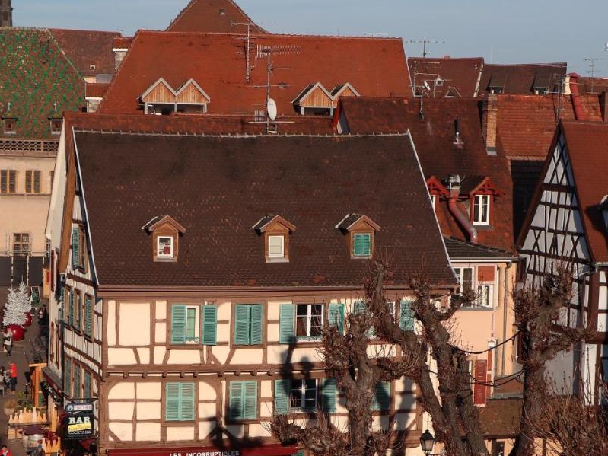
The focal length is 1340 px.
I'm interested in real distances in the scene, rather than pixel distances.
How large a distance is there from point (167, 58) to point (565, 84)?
20.5m

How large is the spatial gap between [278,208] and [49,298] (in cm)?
1838

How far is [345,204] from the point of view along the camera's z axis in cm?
3962

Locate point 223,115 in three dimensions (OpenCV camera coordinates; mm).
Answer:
(-3289, -4592, 54466)

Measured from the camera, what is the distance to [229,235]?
125ft

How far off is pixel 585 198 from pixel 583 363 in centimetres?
530

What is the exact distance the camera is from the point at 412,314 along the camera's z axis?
36049 mm

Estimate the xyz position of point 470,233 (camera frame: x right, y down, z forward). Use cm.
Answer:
(569, 18, 4583)

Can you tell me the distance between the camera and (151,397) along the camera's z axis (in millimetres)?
36456

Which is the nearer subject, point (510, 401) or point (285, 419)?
point (285, 419)

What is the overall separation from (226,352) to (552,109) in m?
22.8

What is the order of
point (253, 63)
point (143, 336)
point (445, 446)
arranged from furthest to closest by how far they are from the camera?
1. point (253, 63)
2. point (143, 336)
3. point (445, 446)

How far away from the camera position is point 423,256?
3889 centimetres

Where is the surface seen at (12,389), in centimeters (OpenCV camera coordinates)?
(-1127, 624, 5138)

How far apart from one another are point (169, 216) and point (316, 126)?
16445mm

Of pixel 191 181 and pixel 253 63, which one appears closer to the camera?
pixel 191 181

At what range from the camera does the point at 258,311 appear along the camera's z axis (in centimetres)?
3718

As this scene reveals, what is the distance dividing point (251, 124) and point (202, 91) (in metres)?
7.08

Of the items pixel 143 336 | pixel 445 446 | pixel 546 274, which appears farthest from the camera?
pixel 546 274

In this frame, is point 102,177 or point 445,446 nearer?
point 445,446

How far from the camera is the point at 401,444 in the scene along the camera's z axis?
3855 cm

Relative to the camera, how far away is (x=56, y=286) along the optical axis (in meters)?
45.4

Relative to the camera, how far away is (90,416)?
35.8m
